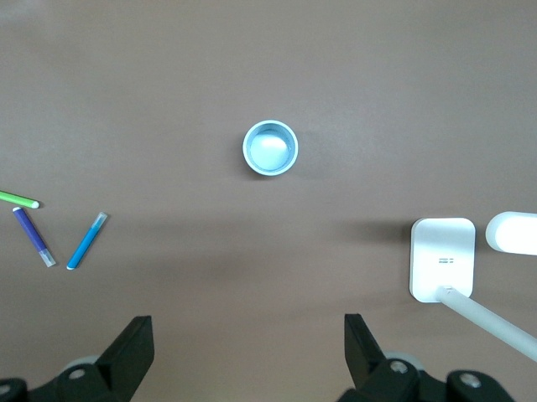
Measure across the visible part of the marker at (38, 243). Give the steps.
True size ≈ 13.4 cm
Endpoints: (16, 207), (52, 265)
Size in pixels = √((52 − 16)² + (265 − 207)²) = 68 px
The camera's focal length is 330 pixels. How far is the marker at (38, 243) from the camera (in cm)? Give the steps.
Depth = focal length × true size / size in pixels = 330 × 13.4 / 68 = 65.0 cm
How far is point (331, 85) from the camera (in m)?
0.617
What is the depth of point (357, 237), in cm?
64.4
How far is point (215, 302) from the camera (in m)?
0.660
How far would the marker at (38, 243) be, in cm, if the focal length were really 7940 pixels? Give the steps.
Depth = focal length × true size / size in pixels = 7940 × 13.4 / 68 = 1564.6 cm
